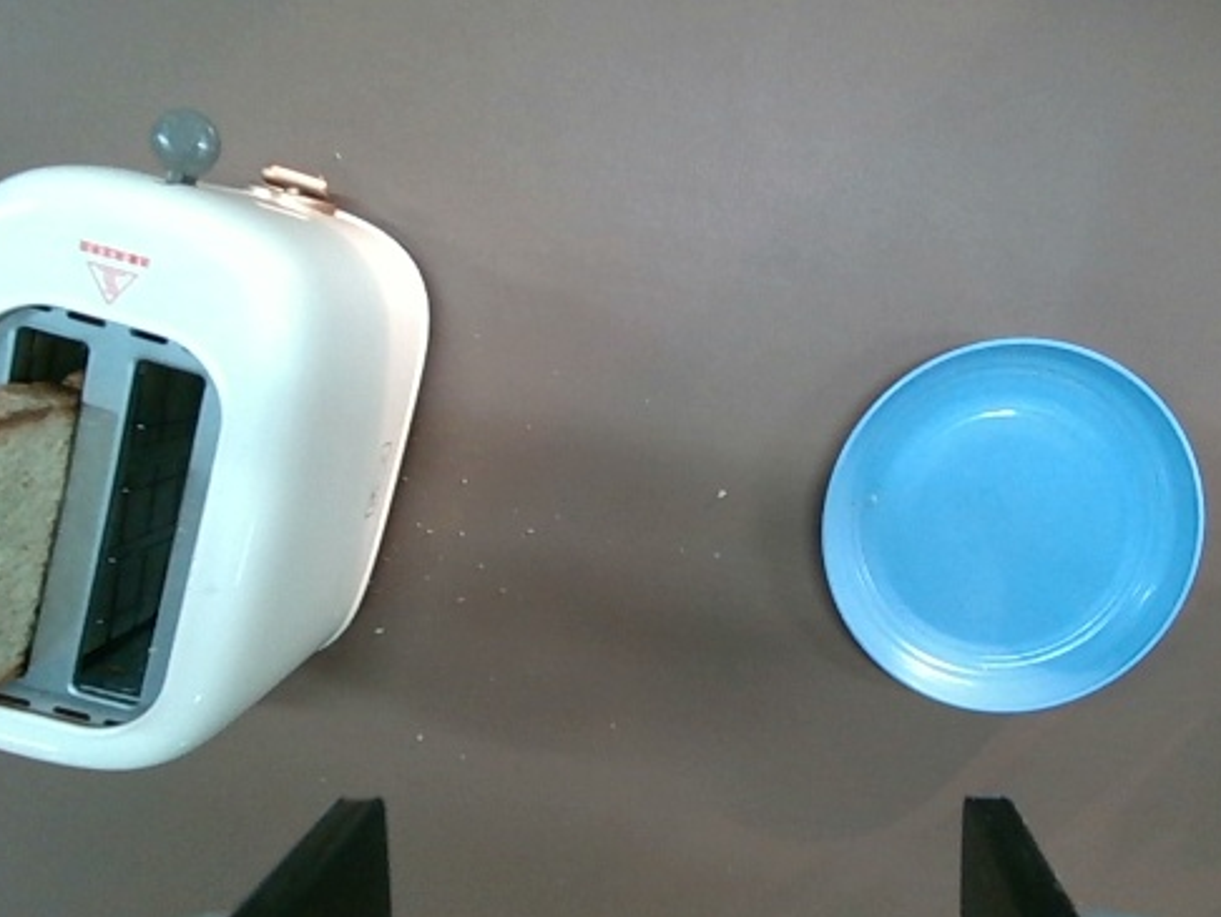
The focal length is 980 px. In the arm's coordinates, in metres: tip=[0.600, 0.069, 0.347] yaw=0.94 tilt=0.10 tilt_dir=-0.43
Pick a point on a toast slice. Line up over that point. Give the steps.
Toast slice: pixel (3, 445)
Spot straight below the gripper: (707, 446)
Offset right in the image: about -0.226 m
Offset up in the image: about 0.039 m
Image right, in the arm's axes = (cos(yaw), sin(yaw)) = (cos(0.94), sin(0.94)) = (0.590, 0.808)
Image up, in the arm's axes = (-sin(yaw), cos(yaw)) = (-0.808, 0.590)
Move = offset right * image right + offset up * image up = -0.226 * (0.590, 0.808) + 0.039 * (-0.808, 0.590) = (-0.165, -0.160) m
Target = tip + move = (0.600, 0.069) + (-0.165, -0.160) = (0.435, -0.091) m
Length of the move = sqrt((-0.165)^2 + (-0.160)^2) = 0.230 m
Lined up before moving (within 0.02 m)? 0.230 >= 0.02, so no
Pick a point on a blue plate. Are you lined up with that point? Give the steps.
Blue plate: pixel (1013, 521)
Spot straight below the gripper: (707, 446)
Offset right in the image: about 0.164 m
Offset up in the image: about -0.043 m
Image right, in the arm's axes = (cos(yaw), sin(yaw)) = (cos(0.94), sin(0.94)) = (0.590, 0.808)
Image up, in the arm's axes = (-sin(yaw), cos(yaw)) = (-0.808, 0.590)
Move = offset right * image right + offset up * image up = 0.164 * (0.590, 0.808) + (-0.043) * (-0.808, 0.590) = (0.132, 0.107) m
Target = tip + move = (0.600, 0.069) + (0.132, 0.107) = (0.732, 0.176) m
Length of the move = sqrt(0.132^2 + 0.107^2) = 0.170 m
Lined up (within 0.02 m)? 0.170 >= 0.02, so no
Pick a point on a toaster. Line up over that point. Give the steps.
Toaster: pixel (242, 327)
Spot straight below the gripper: (707, 446)
Offset right in the image: about -0.159 m
Offset up in the image: about 0.075 m
Image right, in the arm's axes = (cos(yaw), sin(yaw)) = (cos(0.94), sin(0.94)) = (0.590, 0.808)
Image up, in the arm's axes = (-sin(yaw), cos(yaw)) = (-0.808, 0.590)
Move = offset right * image right + offset up * image up = -0.159 * (0.590, 0.808) + 0.075 * (-0.808, 0.590) = (-0.154, -0.084) m
Target = tip + move = (0.600, 0.069) + (-0.154, -0.084) = (0.446, -0.015) m
Length of the move = sqrt((-0.154)^2 + (-0.084)^2) = 0.175 m
Lined up before moving (within 0.02 m)? 0.175 >= 0.02, so no
